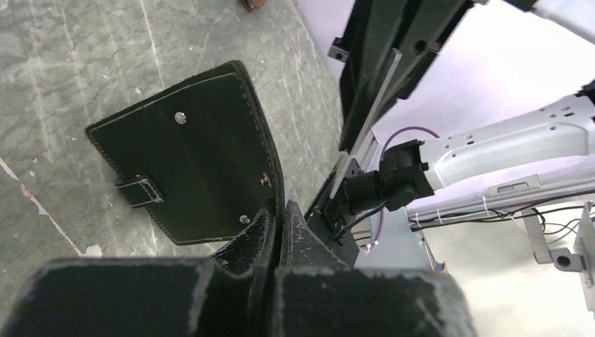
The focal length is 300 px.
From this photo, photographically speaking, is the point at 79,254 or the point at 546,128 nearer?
the point at 79,254

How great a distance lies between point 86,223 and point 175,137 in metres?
0.094

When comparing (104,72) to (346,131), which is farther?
(104,72)

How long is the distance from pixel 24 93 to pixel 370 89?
231 mm

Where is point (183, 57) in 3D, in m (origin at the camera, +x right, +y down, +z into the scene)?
(-0.123, -0.122, 0.327)

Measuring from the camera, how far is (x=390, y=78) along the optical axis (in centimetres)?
19.8

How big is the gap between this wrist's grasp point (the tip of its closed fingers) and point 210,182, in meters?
0.065

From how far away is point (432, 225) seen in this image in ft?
2.561

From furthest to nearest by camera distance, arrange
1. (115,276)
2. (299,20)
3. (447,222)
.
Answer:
(447,222) > (299,20) > (115,276)

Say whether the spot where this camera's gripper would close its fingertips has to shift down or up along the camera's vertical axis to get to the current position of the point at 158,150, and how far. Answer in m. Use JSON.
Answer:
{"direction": "up", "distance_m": 0.030}

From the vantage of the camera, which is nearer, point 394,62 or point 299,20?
point 394,62

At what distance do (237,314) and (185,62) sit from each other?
1.083ft

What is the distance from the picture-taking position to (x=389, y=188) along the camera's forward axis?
0.458 m

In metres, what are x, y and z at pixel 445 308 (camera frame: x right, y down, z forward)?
(0.015, 0.014, 0.031)

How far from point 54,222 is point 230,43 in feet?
0.984

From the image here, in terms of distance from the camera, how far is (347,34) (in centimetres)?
24.2

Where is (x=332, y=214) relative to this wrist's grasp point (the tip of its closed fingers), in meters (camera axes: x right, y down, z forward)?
(0.061, 0.050, 0.318)

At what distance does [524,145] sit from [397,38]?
0.945ft

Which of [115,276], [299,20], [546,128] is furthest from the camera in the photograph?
[299,20]

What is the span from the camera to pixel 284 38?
536mm

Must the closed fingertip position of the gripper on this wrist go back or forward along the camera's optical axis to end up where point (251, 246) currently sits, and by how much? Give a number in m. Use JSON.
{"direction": "back", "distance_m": 0.062}

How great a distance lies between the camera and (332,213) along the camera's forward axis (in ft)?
1.541

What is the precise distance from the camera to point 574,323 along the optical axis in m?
1.002

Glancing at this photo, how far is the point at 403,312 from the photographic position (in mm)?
31

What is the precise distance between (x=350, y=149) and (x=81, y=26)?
24.0cm

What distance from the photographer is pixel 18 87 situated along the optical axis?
19.9 cm

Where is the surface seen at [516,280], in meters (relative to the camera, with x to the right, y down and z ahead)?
(0.730, 0.366, 0.997)
